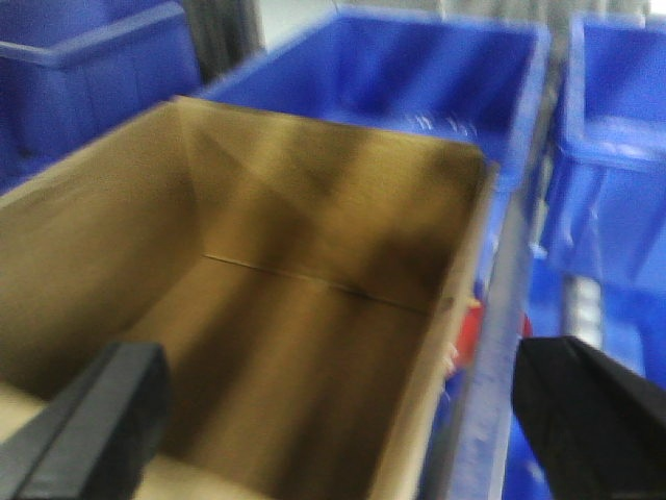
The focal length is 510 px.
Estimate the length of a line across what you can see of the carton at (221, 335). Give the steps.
Actual span ≈ 31.5 cm
Endpoints: (200, 467), (259, 112)
Span in pixels = √((259 − 200)² + (467 − 112)²) = 360 px
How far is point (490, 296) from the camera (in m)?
0.502
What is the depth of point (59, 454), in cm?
7.9
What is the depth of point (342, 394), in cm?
46.0
